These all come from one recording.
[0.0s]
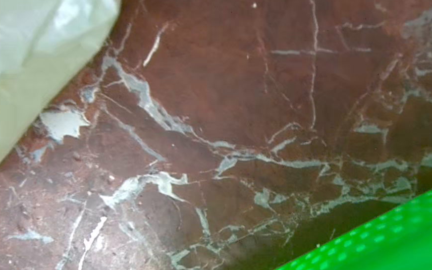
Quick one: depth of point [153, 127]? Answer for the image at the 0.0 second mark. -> roughly 16.6 centimetres
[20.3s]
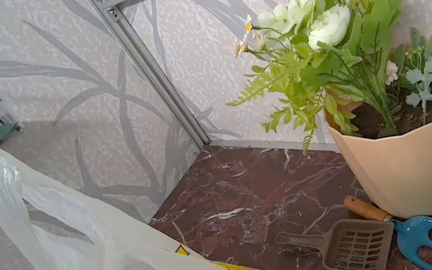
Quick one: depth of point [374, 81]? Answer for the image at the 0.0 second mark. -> roughly 14.4 centimetres
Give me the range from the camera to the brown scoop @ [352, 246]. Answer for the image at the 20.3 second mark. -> roughly 47.7 centimetres
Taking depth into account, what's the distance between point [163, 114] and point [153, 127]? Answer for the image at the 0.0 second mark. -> roughly 0.8 centimetres
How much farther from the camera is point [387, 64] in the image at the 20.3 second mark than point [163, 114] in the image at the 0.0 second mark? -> 25.1 centimetres
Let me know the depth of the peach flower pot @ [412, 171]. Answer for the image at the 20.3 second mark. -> roughly 37.7 centimetres
